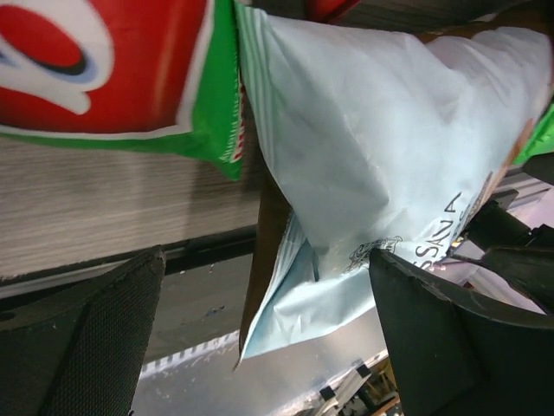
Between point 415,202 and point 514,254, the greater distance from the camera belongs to point 514,254.
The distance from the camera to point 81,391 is 81 mm.
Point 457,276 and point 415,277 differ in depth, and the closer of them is point 415,277.
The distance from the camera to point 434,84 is 112 mm.
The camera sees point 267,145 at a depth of 107 mm.
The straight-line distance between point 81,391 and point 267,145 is 82 mm.
